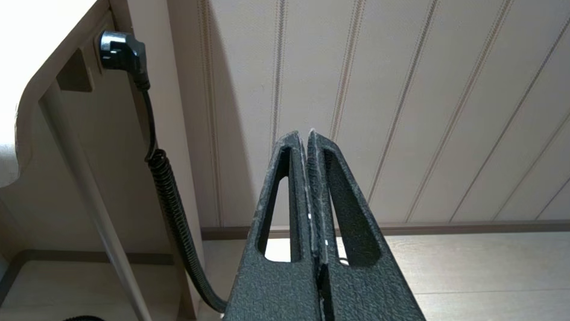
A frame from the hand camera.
Quick one: the spot at 240,76 nearer the lens than the spot at 137,248?
a: No
b: Yes
b
Distance between the spot at 137,248 and the spot at 400,40 please
a: 226 centimeters
b: 114 centimeters
c: 160 centimeters
d: 81 centimeters
d
How far does the spot at 565,3 lie from the point of view of this shot?
a: 32 centimeters
b: 65 centimeters
c: 8 centimeters
d: 16 centimeters
b
Depth comparison between the spot at 72,271 and the spot at 400,40: which is farther?
a: the spot at 72,271
b: the spot at 400,40
a
What's the depth to the spot at 19,261?
a: 102 centimeters
b: 69 centimeters
c: 47 centimeters
a
Tell me how far into the scene the spot at 73,308 sits, measured from the camera.
a: 96 centimeters
b: 441 centimeters
c: 45 centimeters
d: 205 centimeters
a
